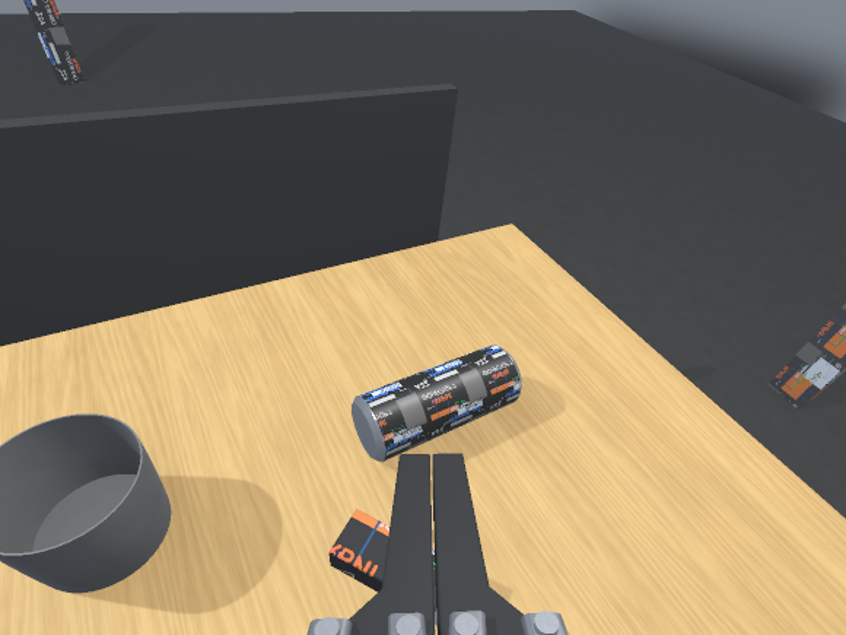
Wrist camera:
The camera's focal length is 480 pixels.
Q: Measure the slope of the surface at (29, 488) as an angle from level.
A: about 87°
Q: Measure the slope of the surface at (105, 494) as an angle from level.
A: about 0°
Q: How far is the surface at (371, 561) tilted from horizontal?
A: about 0°
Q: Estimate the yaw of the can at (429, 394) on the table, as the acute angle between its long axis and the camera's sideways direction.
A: about 30°
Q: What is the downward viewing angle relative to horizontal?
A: about 43°
